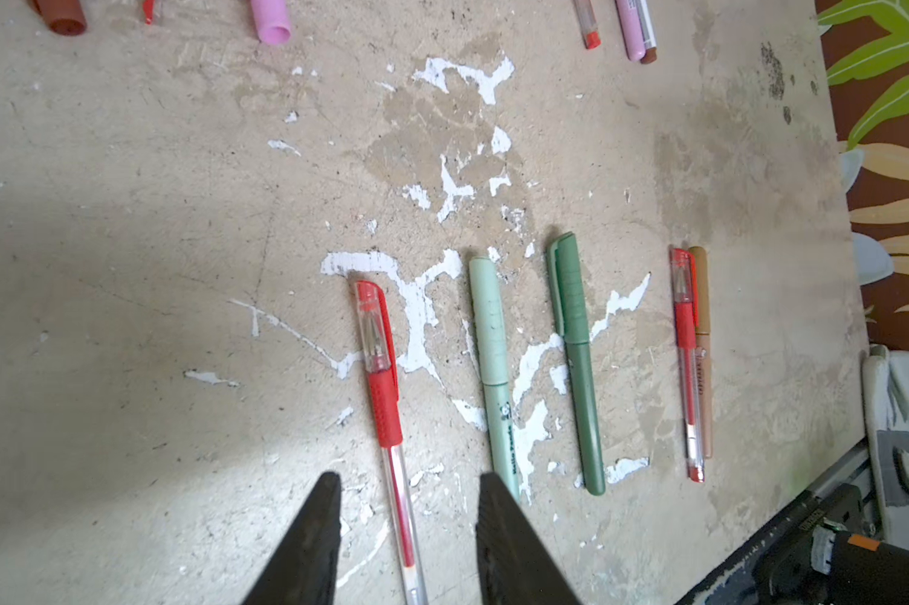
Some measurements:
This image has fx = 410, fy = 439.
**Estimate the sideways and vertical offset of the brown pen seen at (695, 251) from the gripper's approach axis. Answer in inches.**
Right by 8.2 inches; down by 1.3 inches.

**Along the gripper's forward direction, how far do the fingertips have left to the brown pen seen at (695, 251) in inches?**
About 7.9 inches.

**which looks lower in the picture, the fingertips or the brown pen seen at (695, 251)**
The fingertips.

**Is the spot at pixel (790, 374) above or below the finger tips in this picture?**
Above.

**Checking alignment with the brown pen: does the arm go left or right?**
Right.

